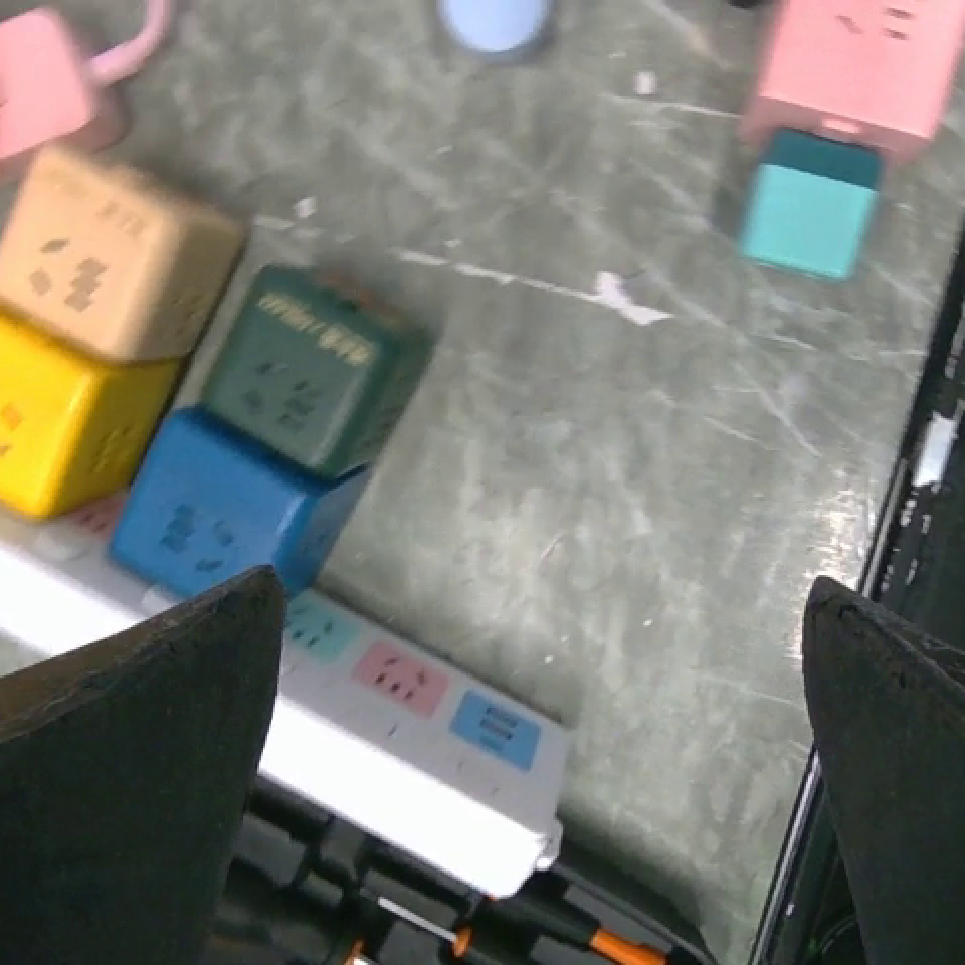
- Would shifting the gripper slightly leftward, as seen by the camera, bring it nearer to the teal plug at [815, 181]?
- no
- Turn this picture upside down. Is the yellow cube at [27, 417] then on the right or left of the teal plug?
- right
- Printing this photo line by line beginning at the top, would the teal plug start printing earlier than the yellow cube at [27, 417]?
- yes
